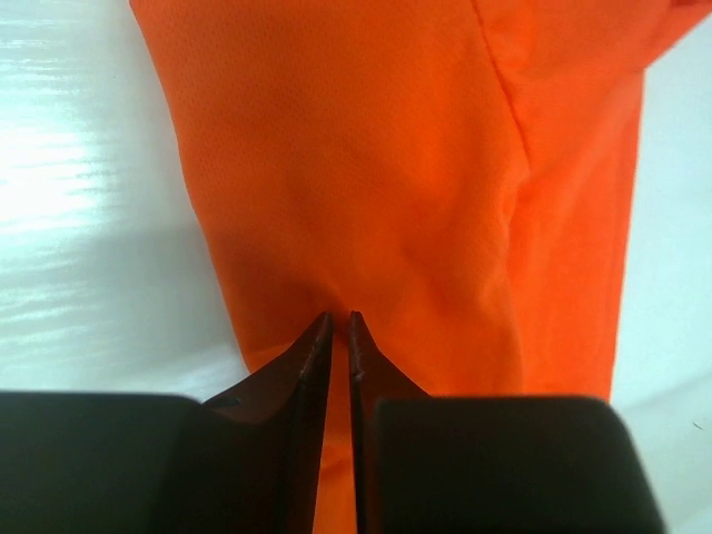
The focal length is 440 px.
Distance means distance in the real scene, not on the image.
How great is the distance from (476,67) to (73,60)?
116 mm

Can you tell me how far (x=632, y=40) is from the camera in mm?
165

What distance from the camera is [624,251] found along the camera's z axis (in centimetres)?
20.5

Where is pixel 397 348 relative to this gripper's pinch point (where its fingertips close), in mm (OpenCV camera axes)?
(22, 12, 15)

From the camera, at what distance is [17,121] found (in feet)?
0.35

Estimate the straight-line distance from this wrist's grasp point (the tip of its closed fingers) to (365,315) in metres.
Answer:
0.01

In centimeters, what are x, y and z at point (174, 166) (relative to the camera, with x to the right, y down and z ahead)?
(-5.2, -3.0, 12.5)

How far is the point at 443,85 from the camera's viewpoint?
5.51 inches

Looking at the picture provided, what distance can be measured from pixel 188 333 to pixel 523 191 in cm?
13.3

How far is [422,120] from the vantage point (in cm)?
13.9

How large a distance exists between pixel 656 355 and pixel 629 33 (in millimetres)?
187

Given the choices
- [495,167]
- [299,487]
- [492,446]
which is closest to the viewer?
[492,446]

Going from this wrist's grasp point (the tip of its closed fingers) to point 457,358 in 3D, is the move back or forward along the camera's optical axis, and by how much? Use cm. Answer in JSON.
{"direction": "forward", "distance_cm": 2.4}

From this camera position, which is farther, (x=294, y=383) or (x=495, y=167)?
(x=495, y=167)

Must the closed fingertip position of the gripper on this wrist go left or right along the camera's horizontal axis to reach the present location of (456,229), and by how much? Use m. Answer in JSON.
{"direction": "right", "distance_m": 0.042}

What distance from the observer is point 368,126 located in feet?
0.43

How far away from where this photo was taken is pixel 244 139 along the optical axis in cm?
11.8

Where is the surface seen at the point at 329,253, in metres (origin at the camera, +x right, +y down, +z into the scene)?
(-0.008, -0.006, 0.140)

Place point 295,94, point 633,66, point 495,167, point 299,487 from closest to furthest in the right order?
point 299,487 < point 295,94 < point 495,167 < point 633,66

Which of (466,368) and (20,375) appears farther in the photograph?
(466,368)

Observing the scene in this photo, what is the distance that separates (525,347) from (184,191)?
0.509 feet

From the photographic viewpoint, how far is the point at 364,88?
12.7cm

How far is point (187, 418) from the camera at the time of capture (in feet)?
0.11

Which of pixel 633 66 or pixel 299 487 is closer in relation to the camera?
pixel 299 487

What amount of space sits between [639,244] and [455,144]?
13.8cm

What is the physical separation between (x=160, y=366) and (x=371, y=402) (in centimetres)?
9.1

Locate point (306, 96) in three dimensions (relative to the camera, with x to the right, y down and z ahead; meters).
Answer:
(-0.014, -0.049, 0.121)
